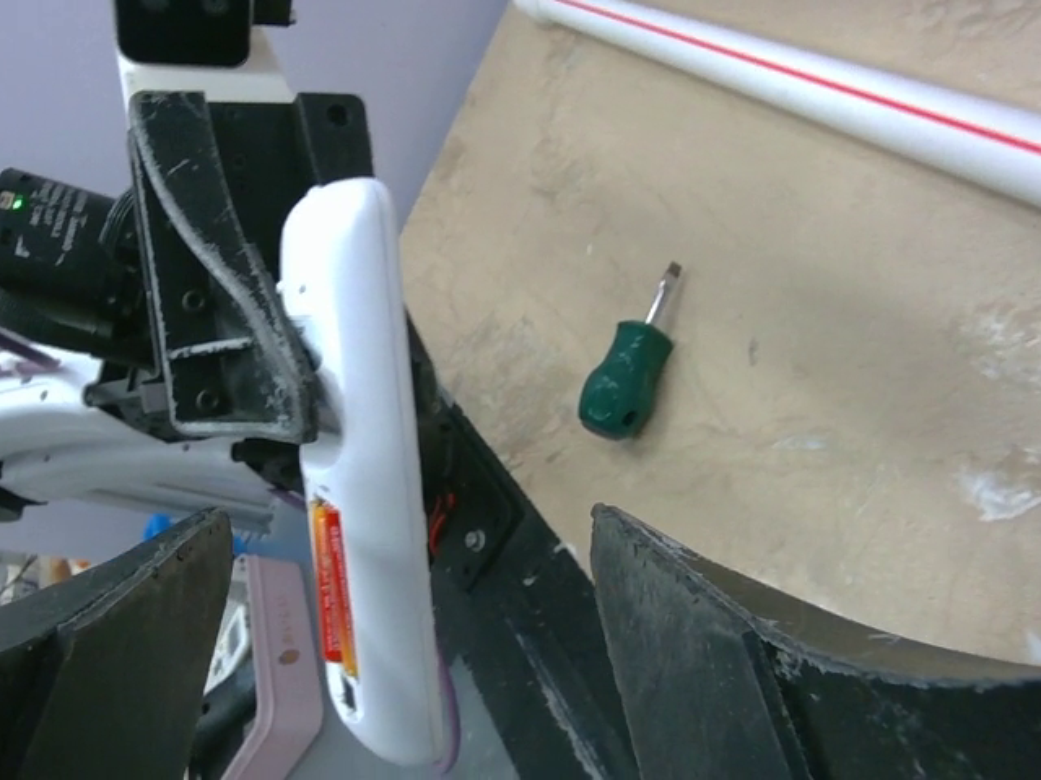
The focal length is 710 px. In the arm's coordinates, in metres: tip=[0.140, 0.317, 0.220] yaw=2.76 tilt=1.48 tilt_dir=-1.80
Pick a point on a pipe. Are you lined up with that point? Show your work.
Pipe: pixel (1004, 147)
Spot straight below the gripper: (918, 643)
Gap right in the image ≈ 0.094 m
Gap up in the image ≈ 0.135 m
Image right, in the arm's axes = (cos(yaw), sin(yaw)) = (cos(2.76), sin(2.76)) = (-0.928, 0.372)
Image up, in the arm's axes = (-sin(yaw), cos(yaw)) = (-0.372, -0.928)
Move = gap right × image right + gap up × image up = 0.094 × (-0.928, 0.372) + 0.135 × (-0.372, -0.928) = (-0.137, -0.090) m
Target = tip + move = (0.140, 0.317) + (-0.137, -0.090) = (0.003, 0.227) m
Length of the move = √((-0.137)² + (-0.090)²) = 0.164 m
Lined up (within 0.02 m)? 0.164 ≥ 0.02, so no
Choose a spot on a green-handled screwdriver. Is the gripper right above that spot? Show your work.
Green-handled screwdriver: pixel (620, 382)
Spot straight below the gripper: (918, 643)
Gap right in the image ≈ -0.075 m
Gap up in the image ≈ 0.139 m
Image right, in the arm's axes = (cos(yaw), sin(yaw)) = (cos(2.76), sin(2.76)) = (-0.928, 0.372)
Image up, in the arm's axes = (-sin(yaw), cos(yaw)) = (-0.372, -0.928)
Move = gap right × image right + gap up × image up = -0.075 × (-0.928, 0.372) + 0.139 × (-0.372, -0.928) = (0.018, -0.157) m
Target = tip + move = (0.140, 0.317) + (0.018, -0.157) = (0.158, 0.160) m
Length of the move = √(0.018² + (-0.157)²) = 0.158 m
Lined up (within 0.02 m)? 0.158 ≥ 0.02, so no
